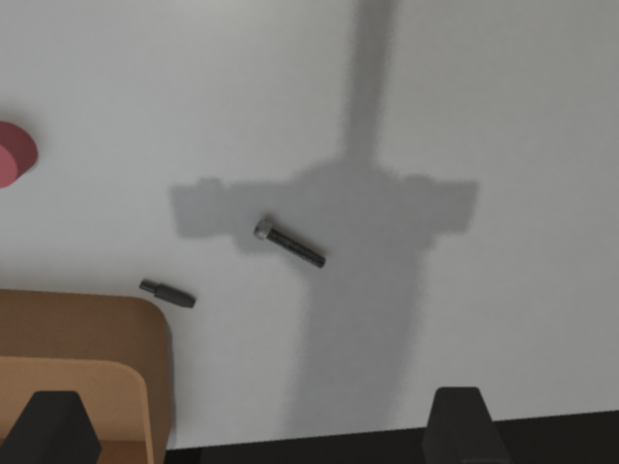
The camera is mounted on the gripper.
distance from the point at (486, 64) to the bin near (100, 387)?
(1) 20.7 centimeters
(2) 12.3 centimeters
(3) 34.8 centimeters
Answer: 3
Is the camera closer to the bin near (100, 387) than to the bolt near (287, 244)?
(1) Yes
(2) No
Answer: 2
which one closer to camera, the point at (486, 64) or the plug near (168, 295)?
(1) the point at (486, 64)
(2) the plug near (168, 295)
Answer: 1
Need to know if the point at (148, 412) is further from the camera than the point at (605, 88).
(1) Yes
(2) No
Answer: 1
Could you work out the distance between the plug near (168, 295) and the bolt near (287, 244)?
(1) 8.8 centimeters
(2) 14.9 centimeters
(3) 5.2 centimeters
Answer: 1
